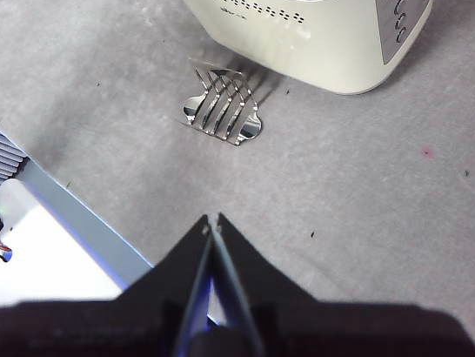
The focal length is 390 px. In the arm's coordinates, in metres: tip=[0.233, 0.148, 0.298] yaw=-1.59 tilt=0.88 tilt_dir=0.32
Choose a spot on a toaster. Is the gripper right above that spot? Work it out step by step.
Toaster: pixel (329, 14)
Where the gripper would land: (329, 305)
Offset right in the picture ~ 0.042 m
Offset up in the picture ~ 0.188 m
Picture right, in the arm's axes = (cos(yaw), sin(yaw)) = (cos(-1.59), sin(-1.59)) = (-0.019, -1.000)
Picture up, in the arm's axes = (-sin(yaw), cos(yaw)) = (1.000, -0.019)
Move = offset right * picture right + offset up * picture up = 0.042 * (-0.019, -1.000) + 0.188 * (1.000, -0.019) = (0.187, -0.046) m
Goal = tip + move = (0.233, 0.148) + (0.187, -0.046) = (0.420, 0.102) m
Length of the move = sqrt(0.187**2 + (-0.046)**2) = 0.193 m
Lined up (within 0.02 m)? 0.193 >= 0.02, so no
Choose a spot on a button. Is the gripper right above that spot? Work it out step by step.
Button: pixel (402, 1)
Where the gripper would land: (329, 305)
Offset right in the picture ~ 0.098 m
Offset up in the picture ~ 0.216 m
Picture right, in the arm's axes = (cos(yaw), sin(yaw)) = (cos(-1.59), sin(-1.59)) = (-0.019, -1.000)
Picture up, in the arm's axes = (-sin(yaw), cos(yaw)) = (1.000, -0.019)
Move = offset right * picture right + offset up * picture up = 0.098 * (-0.019, -1.000) + 0.216 * (1.000, -0.019) = (0.214, -0.102) m
Goal = tip + move = (0.233, 0.148) + (0.214, -0.102) = (0.447, 0.046) m
Length of the move = sqrt(0.214**2 + (-0.102)**2) = 0.237 m
Lined up (within 0.02 m)? 0.237 >= 0.02, so no
